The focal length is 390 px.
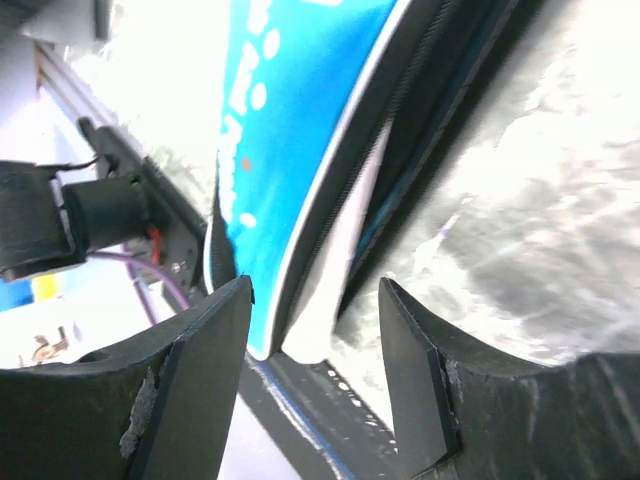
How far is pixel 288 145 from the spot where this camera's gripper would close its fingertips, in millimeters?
69

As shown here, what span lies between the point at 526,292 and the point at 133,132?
0.370 metres

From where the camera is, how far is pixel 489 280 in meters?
0.180

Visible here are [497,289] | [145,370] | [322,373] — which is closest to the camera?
[145,370]

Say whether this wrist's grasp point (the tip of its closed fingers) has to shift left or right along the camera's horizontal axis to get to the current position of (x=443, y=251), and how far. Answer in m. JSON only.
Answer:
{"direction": "right", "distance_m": 0.062}

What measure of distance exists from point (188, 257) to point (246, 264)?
0.398ft

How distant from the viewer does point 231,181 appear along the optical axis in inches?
9.05

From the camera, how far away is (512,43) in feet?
0.495

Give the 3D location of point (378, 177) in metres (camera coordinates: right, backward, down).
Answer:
(0.026, -0.200, -0.031)

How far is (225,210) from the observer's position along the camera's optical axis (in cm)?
24.7

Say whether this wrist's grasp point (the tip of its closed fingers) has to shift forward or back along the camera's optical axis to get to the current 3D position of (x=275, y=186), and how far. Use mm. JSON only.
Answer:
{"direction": "forward", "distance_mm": 45}

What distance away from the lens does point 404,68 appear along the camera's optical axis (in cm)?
12.9

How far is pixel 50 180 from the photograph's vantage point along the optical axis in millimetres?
311

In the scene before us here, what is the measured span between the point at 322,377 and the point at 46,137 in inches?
22.07

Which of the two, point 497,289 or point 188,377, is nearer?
point 188,377

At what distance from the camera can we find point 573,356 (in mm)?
163

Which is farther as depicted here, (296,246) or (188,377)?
(296,246)

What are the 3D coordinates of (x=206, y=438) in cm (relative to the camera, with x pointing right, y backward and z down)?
(-3.0, -9.7, 5.0)

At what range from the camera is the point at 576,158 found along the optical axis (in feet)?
0.479

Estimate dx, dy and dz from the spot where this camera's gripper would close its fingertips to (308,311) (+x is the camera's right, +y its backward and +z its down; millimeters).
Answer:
(-5, -70, 22)

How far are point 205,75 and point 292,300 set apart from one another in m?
0.182

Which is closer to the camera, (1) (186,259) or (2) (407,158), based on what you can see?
(2) (407,158)

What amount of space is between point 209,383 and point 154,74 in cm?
31.4

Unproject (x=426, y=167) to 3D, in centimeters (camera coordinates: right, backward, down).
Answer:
(4.7, -18.7, -3.4)

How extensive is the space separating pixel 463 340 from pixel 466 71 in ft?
0.400

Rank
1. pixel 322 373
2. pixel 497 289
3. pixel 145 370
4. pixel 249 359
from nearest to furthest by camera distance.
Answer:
pixel 145 370, pixel 497 289, pixel 322 373, pixel 249 359

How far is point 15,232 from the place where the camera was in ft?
0.912
